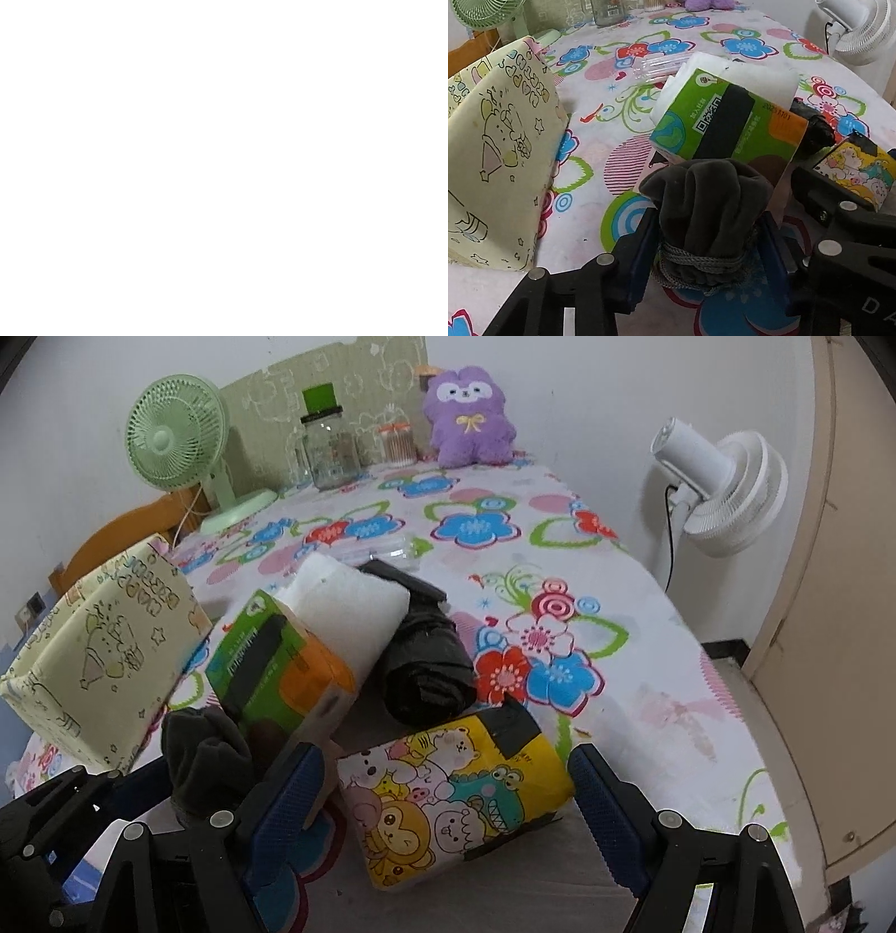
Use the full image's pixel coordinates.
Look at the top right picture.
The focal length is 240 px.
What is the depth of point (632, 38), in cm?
37.2
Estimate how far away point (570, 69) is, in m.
0.30
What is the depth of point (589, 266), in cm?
6.9
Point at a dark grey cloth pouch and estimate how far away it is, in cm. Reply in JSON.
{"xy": [704, 204], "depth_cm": 9.2}
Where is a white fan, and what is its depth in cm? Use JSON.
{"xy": [863, 25], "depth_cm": 52.1}
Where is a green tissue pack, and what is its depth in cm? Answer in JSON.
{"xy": [718, 122], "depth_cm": 12.4}
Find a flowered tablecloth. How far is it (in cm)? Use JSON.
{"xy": [742, 45], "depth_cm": 32.1}
